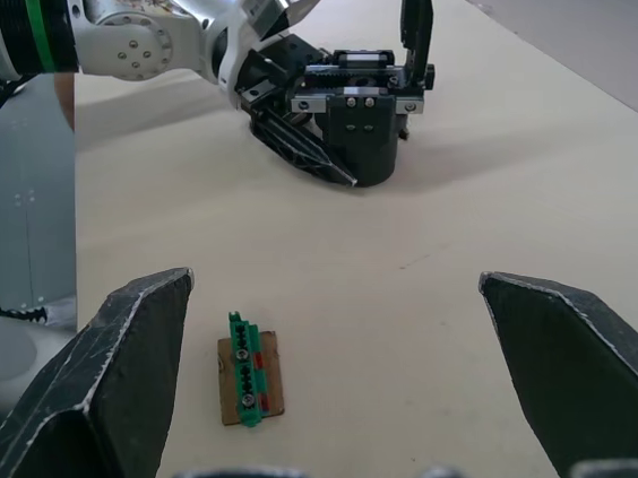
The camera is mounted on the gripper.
Question: What's the distance from my viewpoint to point (70, 344) (metres)? Round it.
Answer: 0.07

Question: Depth check: is point (327, 199) in front of point (326, 307) from the camera's point of view?
Answer: No

Question: How far is point (111, 210) from where the picture was taken (metres)? Round it.
Answer: 0.27

Question: Quick sanity check: point (234, 408) more than 0.28 metres out from the camera?
Answer: No

Question: I'd like the distance from the camera to point (284, 431). (in metres) Round it.
Answer: 0.18

Question: How long would a straight line from point (327, 199) to point (425, 214) be (metres)? Round it.
Answer: 0.06

Question: Quick check: how far is point (326, 307) from point (234, 408) (metres)? Round it.
Answer: 0.06

